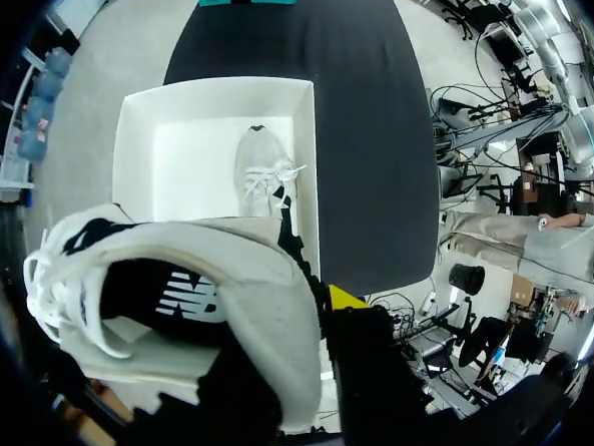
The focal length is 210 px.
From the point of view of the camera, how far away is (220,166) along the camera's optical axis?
1.243ft

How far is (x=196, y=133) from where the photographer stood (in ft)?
1.185

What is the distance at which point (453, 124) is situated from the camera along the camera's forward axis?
1.037 metres

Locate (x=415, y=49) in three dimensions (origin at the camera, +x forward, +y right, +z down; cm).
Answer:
(125.9, 111.0, -165.1)

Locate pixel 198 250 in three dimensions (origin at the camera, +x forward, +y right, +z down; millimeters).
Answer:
(82, -42, 12)

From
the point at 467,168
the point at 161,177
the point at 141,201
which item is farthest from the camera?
the point at 467,168

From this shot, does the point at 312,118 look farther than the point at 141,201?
No

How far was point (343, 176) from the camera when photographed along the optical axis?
0.431 m

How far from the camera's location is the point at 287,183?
1.196 feet

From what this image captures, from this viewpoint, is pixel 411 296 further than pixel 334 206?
Yes

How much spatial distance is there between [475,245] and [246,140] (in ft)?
5.207

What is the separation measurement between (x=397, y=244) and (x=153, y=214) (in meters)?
0.550

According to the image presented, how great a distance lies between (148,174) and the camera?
1.100ft

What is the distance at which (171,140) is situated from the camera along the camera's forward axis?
351mm

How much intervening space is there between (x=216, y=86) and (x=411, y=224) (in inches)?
20.04

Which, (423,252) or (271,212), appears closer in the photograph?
(271,212)

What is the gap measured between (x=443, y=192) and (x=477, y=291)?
1070 mm

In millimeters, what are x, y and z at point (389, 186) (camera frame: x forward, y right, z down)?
(454, 214, -83)

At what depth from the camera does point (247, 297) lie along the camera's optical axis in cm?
7.5

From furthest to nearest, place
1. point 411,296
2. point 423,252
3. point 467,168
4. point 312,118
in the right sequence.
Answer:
1. point 411,296
2. point 467,168
3. point 423,252
4. point 312,118

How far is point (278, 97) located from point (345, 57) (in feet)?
0.901

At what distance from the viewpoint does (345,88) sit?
413 millimetres

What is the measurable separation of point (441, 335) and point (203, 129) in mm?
2011
